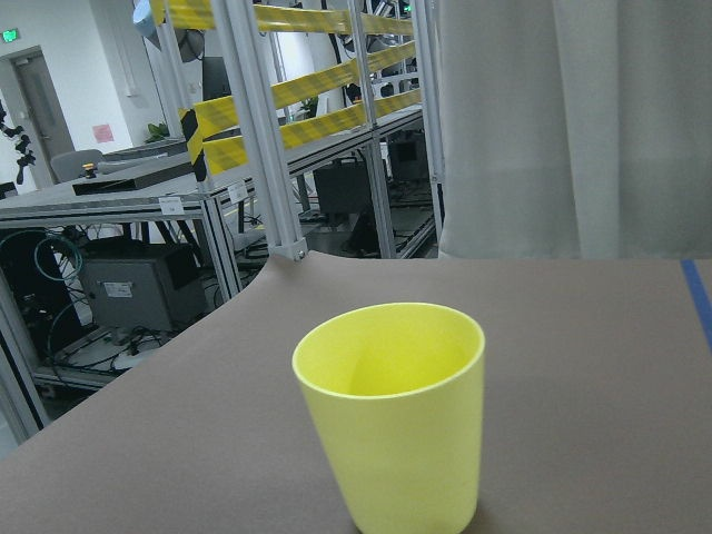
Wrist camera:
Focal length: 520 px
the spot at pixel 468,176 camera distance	1.068 m
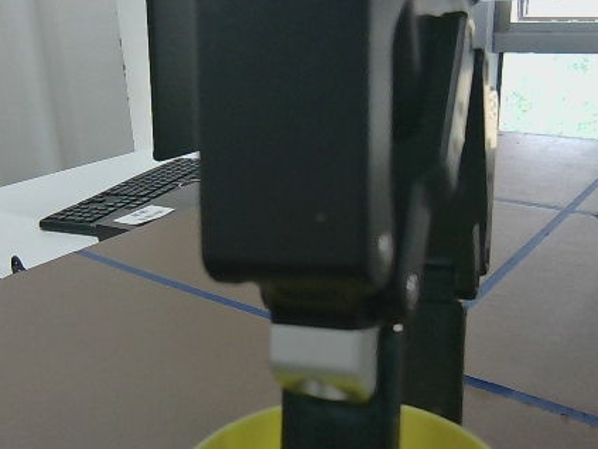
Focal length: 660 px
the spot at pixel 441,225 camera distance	0.185 m
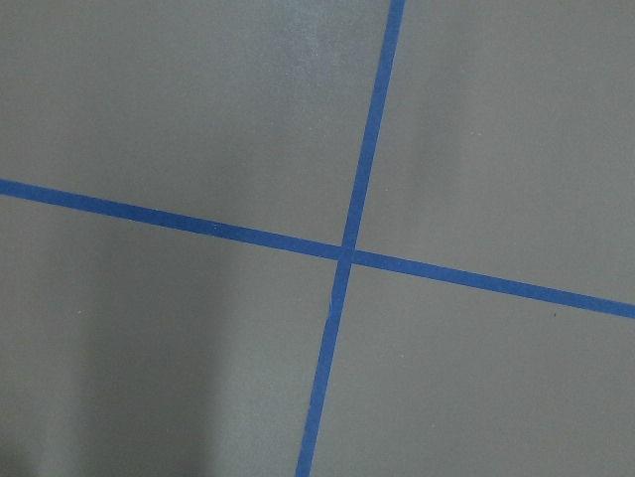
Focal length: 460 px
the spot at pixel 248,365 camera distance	0.317 m
